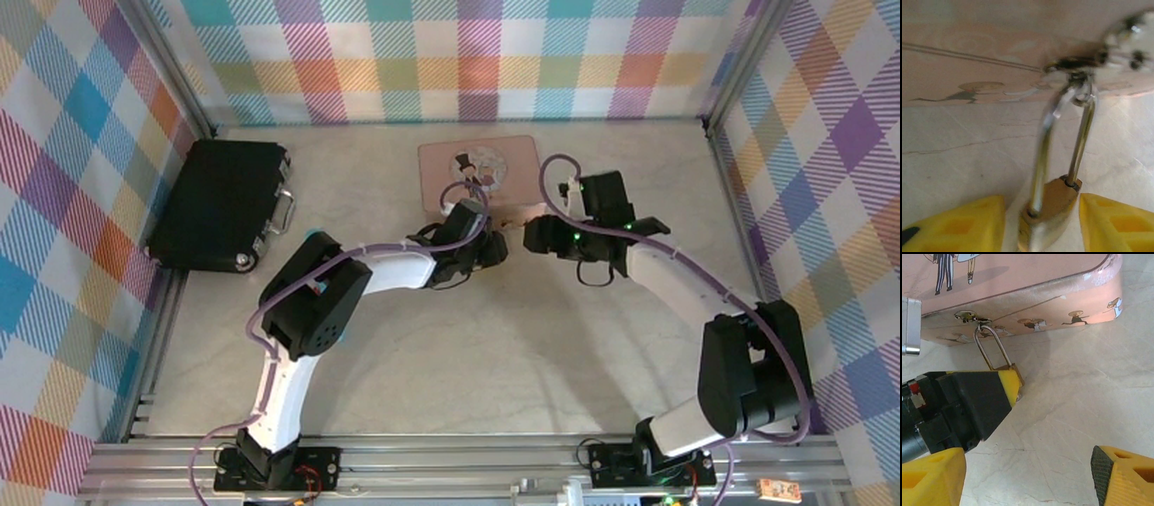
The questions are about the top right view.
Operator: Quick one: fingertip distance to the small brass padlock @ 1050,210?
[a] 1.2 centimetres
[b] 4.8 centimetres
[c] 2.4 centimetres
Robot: a
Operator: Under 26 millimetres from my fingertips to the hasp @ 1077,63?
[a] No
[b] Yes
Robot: a
